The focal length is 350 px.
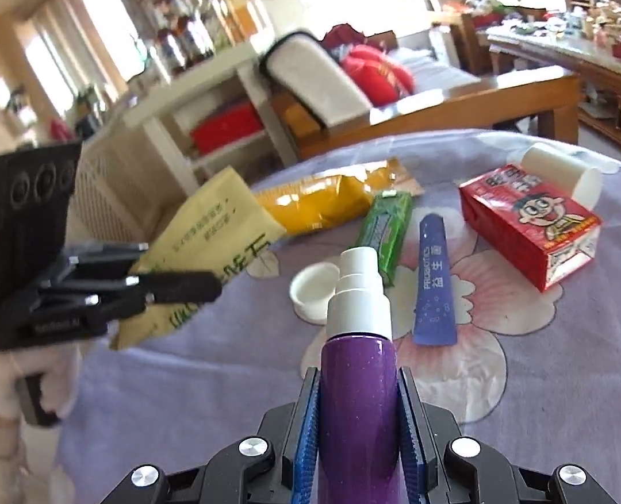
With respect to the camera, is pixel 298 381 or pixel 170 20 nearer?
pixel 298 381

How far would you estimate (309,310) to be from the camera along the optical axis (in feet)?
0.779

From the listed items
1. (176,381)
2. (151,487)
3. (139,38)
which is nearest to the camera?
(151,487)

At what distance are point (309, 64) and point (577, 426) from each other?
967 millimetres

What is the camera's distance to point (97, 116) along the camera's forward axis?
244.0 cm

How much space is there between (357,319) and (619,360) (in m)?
0.144

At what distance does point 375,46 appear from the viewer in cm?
237.0

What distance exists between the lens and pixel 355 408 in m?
0.098

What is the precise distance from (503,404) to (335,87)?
0.936 m

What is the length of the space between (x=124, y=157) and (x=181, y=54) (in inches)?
70.17

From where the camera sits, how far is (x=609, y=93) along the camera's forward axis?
122.1 cm

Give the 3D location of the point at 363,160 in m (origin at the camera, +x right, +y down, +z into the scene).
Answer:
(0.055, -0.099, 0.371)

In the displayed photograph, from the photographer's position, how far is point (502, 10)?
2177 mm

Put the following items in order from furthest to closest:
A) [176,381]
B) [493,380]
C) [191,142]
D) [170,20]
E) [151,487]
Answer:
[191,142]
[170,20]
[176,381]
[493,380]
[151,487]

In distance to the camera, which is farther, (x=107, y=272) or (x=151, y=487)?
(x=107, y=272)

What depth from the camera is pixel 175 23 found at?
0.925 meters

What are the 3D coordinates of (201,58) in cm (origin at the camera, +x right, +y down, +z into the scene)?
(-36.2, -62.8, 99.0)

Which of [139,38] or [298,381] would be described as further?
[139,38]

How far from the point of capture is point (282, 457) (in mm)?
75

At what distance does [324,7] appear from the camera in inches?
107.57

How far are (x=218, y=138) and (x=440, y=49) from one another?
2368 millimetres

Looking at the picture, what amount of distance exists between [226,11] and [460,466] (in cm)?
165.8

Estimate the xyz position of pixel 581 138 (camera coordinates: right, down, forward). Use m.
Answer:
(1.346, -0.644, 1.369)
